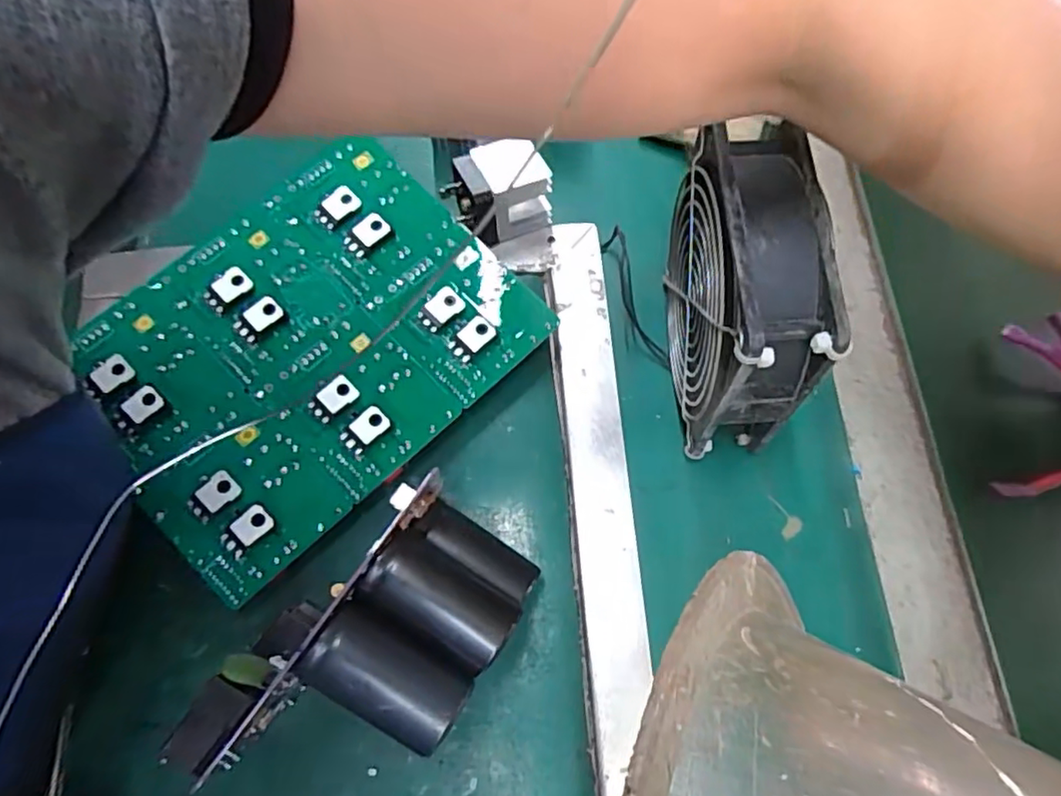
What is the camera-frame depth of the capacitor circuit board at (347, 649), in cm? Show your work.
Edges: (198, 788), (469, 517)
Actual span parallel to the image plane ≈ 16.5 cm
Apparent span = √((469 − 198)² + (788 − 517)²) = 383 px
Focal length ≈ 610 px
Depth = focal length × actual span ÷ apparent span = 610 × 16.5 ÷ 383 = 26.3 cm
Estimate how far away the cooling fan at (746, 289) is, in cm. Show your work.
Edges: (703, 127), (759, 448)
Actual span parallel to the image plane ≈ 15.3 cm
Apparent span = √((759 − 703)² + (448 − 127)²) = 326 px
Depth = focal length × actual span ÷ apparent span = 610 × 15.3 ÷ 326 = 28.6 cm
